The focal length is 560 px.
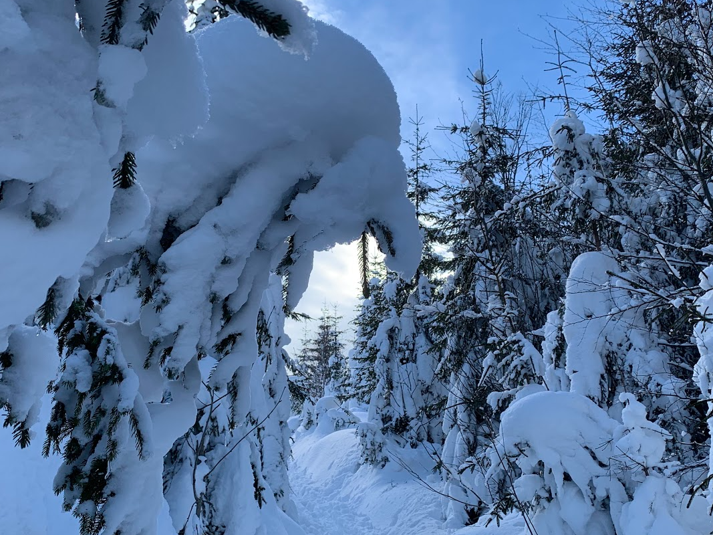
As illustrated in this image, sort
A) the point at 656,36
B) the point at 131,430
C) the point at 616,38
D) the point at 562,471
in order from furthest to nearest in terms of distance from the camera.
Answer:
1. the point at 616,38
2. the point at 656,36
3. the point at 562,471
4. the point at 131,430

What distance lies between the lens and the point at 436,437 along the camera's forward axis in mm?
16985

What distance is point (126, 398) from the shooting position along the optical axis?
2.31m

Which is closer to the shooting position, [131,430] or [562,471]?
[131,430]

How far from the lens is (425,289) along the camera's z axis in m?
16.3

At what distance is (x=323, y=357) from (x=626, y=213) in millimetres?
34685

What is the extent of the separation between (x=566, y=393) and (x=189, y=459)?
3658 mm

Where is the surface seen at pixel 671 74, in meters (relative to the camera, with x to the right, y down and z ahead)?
(3.77, -2.31, 6.78)

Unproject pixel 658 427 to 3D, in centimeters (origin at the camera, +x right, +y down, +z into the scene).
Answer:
(254, 135, 477)

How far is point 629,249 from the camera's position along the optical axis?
31.0ft

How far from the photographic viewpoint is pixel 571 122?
8936mm

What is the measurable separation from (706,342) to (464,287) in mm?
7132

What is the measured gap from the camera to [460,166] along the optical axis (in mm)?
11539

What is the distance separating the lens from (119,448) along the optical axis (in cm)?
240

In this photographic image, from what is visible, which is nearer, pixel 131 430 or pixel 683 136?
pixel 131 430

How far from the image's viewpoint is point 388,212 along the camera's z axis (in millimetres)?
2380

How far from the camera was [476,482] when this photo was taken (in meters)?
11.2

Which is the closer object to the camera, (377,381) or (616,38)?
(616,38)

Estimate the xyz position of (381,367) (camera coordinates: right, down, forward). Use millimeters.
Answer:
(751, 3101, 17248)

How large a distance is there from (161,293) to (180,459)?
11.7 feet

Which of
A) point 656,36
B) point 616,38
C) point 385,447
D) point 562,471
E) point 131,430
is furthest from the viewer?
point 385,447

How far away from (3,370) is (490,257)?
859 cm

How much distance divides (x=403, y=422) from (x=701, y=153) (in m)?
12.1
